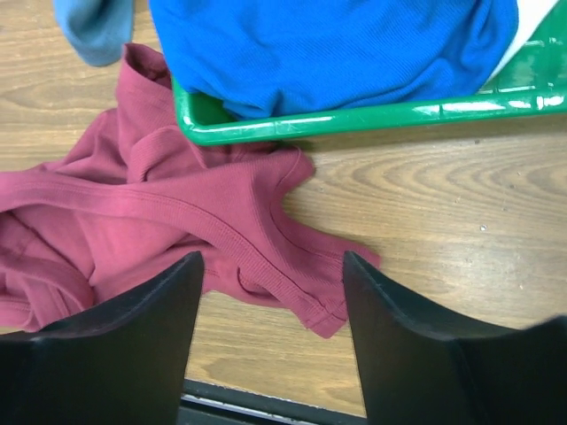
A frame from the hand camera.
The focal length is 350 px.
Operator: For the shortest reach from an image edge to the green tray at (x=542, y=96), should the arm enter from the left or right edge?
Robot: Right.
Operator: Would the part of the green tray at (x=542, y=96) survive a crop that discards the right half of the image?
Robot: No.
